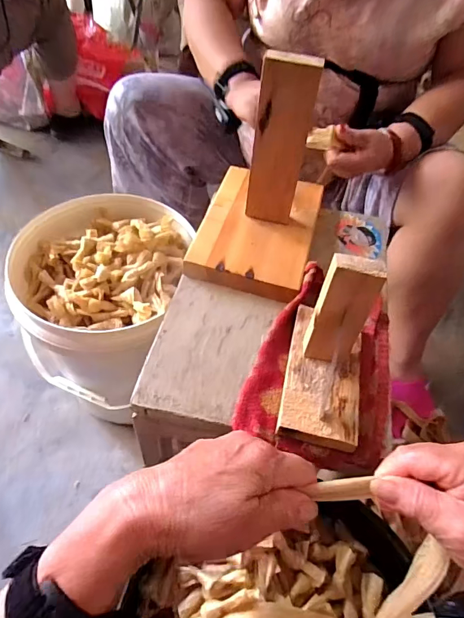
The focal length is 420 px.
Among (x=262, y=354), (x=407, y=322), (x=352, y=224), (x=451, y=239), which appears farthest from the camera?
(x=407, y=322)

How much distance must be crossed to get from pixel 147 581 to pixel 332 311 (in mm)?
334

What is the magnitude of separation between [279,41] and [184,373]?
22.93 inches

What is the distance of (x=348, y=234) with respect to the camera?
22.95 inches

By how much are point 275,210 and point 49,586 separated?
0.436 m

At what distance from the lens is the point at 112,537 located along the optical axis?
0.222 m

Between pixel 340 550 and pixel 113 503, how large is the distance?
32.7 centimetres

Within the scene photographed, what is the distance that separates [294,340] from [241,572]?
0.230 metres

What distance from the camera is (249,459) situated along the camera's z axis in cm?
25.3

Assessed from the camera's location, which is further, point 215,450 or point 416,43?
point 416,43

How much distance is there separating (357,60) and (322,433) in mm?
602

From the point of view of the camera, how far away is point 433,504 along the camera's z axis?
249mm

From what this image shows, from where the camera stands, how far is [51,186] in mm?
1365

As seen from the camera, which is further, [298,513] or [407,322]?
[407,322]

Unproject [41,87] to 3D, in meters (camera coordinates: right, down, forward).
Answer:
(-0.615, -0.717, 1.362)

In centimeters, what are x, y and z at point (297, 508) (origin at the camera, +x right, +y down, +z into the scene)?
(4.0, 12.2, 25.9)

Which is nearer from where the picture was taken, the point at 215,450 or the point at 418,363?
the point at 215,450

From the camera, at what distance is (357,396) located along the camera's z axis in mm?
405

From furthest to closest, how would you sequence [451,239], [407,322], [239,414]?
[407,322], [451,239], [239,414]

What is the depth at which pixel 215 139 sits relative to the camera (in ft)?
2.862

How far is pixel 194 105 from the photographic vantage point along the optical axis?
2.684 ft

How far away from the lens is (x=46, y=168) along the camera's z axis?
1.403 metres

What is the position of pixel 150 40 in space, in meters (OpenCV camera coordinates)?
(-0.309, -1.022, 1.609)
